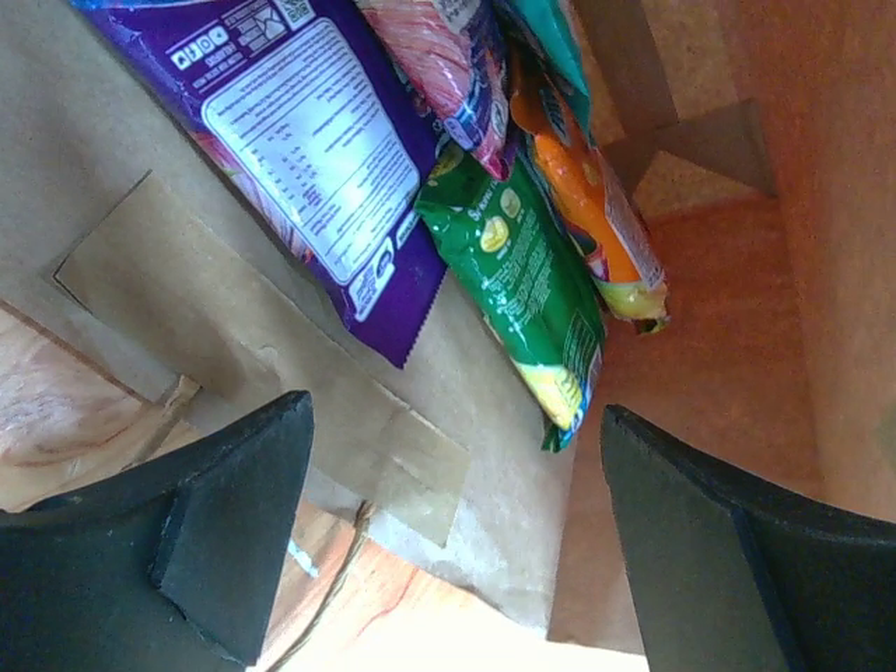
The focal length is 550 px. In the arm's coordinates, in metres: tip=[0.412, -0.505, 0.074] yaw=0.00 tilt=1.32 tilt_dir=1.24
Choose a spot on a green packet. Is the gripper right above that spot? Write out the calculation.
Green packet: at (529, 280)
Spot straight below the gripper: (335, 422)
Gap right in the image ≈ 0.070 m
Gap up in the image ≈ 0.066 m
Image right, in the arm's axes = (cos(yaw), sin(yaw)) = (cos(0.00), sin(0.00)) = (1.000, 0.000)
Image up, in the arm's axes = (-sin(yaw), cos(yaw)) = (0.000, 1.000)
Move = gap right × image right + gap up × image up = 0.070 × (1.000, 0.000) + 0.066 × (0.000, 1.000) = (0.070, 0.066) m
Goal = tip + move = (0.412, -0.505) + (0.070, 0.066) = (0.482, -0.439) m
Length of the move = √(0.070² + 0.066²) = 0.096 m
Lined up (within 0.02 m)? 0.096 ≥ 0.02, so no
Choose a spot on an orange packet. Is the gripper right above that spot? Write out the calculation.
Orange packet: at (599, 217)
Spot straight below the gripper: (335, 422)
Gap right in the image ≈ 0.080 m
Gap up in the image ≈ 0.091 m
Image right, in the arm's axes = (cos(yaw), sin(yaw)) = (cos(0.00), sin(0.00)) = (1.000, 0.000)
Image up, in the arm's axes = (-sin(yaw), cos(yaw)) = (0.000, 1.000)
Move = gap right × image right + gap up × image up = 0.080 × (1.000, 0.000) + 0.091 × (0.000, 1.000) = (0.080, 0.091) m
Goal = tip + move = (0.412, -0.505) + (0.080, 0.091) = (0.492, -0.414) m
Length of the move = √(0.080² + 0.091²) = 0.121 m
Lined up (within 0.02 m)? 0.121 ≥ 0.02, so no
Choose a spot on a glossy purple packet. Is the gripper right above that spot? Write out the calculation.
Glossy purple packet: at (315, 154)
Spot straight below the gripper: (335, 422)
Gap right in the image ≈ -0.035 m
Gap up in the image ≈ 0.071 m
Image right, in the arm's axes = (cos(yaw), sin(yaw)) = (cos(0.00), sin(0.00)) = (1.000, 0.000)
Image up, in the arm's axes = (-sin(yaw), cos(yaw)) = (0.000, 1.000)
Move = gap right × image right + gap up × image up = -0.035 × (1.000, 0.000) + 0.071 × (0.000, 1.000) = (-0.035, 0.071) m
Goal = tip + move = (0.412, -0.505) + (-0.035, 0.071) = (0.377, -0.434) m
Length of the move = √((-0.035)² + 0.071²) = 0.079 m
Lined up (within 0.02 m)? 0.079 ≥ 0.02, so no
